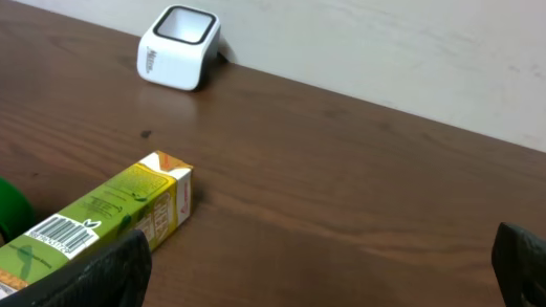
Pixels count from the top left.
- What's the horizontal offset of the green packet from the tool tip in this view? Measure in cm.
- Probably 11.9 cm left.
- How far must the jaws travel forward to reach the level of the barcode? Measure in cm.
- The barcode is 7.9 cm ahead.
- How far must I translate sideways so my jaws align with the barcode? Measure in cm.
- It comes to 14.6 cm left.
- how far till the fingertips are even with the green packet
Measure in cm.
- That'd be 11.6 cm.
